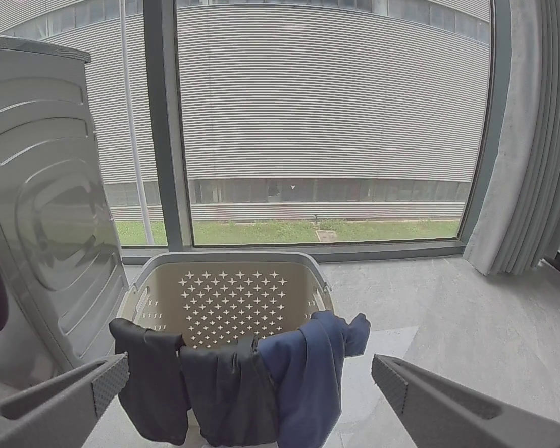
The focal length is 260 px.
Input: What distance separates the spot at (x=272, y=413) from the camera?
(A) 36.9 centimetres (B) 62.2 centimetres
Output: A
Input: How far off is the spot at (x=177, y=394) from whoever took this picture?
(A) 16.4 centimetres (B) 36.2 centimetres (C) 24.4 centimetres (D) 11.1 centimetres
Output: B
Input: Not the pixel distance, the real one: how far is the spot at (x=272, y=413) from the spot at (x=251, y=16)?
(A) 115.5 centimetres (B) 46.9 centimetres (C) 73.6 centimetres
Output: A
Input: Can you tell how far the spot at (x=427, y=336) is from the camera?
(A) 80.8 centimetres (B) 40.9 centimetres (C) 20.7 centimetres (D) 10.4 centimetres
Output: A
